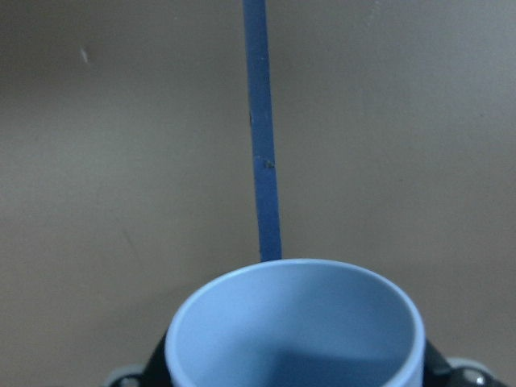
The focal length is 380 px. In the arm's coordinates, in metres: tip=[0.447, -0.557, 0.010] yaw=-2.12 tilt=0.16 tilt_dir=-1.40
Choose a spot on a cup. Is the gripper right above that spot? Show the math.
Cup: pixel (284, 322)
Spot straight below the gripper: (287, 328)
Gap right in the image: about -0.002 m
Gap up in the image: about 0.003 m
Image right, in the arm's axes = (cos(yaw), sin(yaw)) = (cos(-2.12), sin(-2.12)) = (-0.522, -0.853)
Image up, in the arm's axes = (-sin(yaw), cos(yaw)) = (0.853, -0.522)
Move = gap right * image right + gap up * image up = -0.002 * (-0.522, -0.853) + 0.003 * (0.853, -0.522) = (0.004, 0.000) m
New position = tip + move = (0.447, -0.557) + (0.004, 0.000) = (0.451, -0.557) m
Distance to move = sqrt(0.004^2 + 0.000^2) = 0.004 m
Lined up (within 0.02 m)? 0.004 < 0.02, so yes
